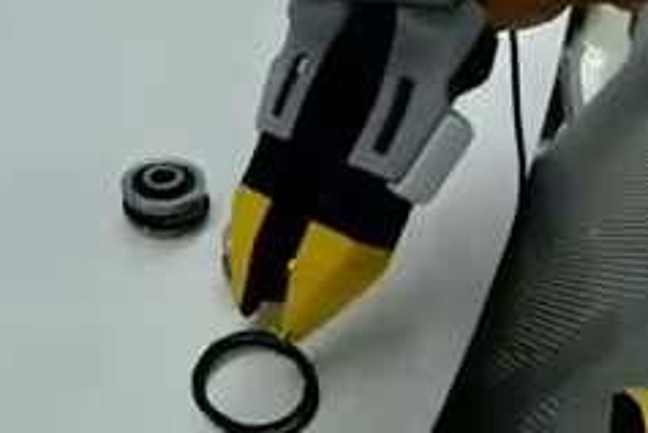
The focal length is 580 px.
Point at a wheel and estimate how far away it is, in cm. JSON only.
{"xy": [170, 194], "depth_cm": 26.6}
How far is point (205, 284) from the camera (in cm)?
24.4
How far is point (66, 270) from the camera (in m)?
0.24
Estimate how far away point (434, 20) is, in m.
0.18
